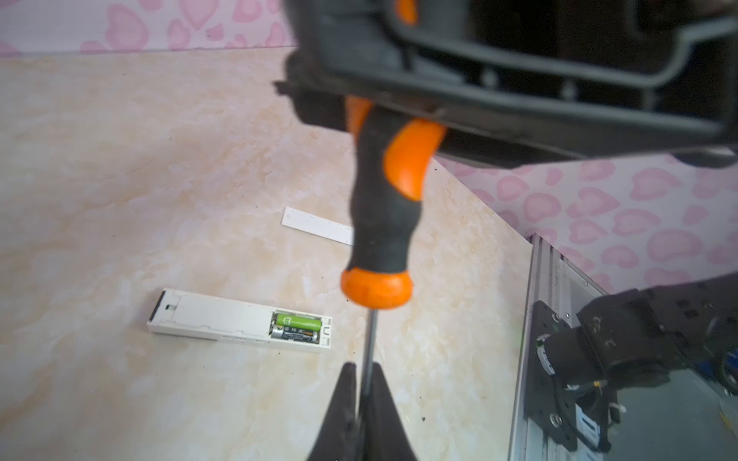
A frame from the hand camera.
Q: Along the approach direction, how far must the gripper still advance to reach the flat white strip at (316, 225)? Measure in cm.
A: 25.2
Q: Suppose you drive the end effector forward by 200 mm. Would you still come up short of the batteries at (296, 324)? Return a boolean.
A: false
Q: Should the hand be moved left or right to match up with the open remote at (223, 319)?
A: left
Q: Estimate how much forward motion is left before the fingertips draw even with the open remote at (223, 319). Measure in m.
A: 0.106
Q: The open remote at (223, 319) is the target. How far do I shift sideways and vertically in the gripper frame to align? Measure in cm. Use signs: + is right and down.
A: -11.4, 7.6
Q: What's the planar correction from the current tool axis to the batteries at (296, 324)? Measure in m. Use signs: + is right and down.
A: -0.057, 0.097
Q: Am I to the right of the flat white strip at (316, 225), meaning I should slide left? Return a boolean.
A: true
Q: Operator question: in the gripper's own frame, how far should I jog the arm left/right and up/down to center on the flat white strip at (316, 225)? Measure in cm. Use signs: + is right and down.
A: -5.4, 6.2
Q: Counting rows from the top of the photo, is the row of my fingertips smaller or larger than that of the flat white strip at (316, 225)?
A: larger
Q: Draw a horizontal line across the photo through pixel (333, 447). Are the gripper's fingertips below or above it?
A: above
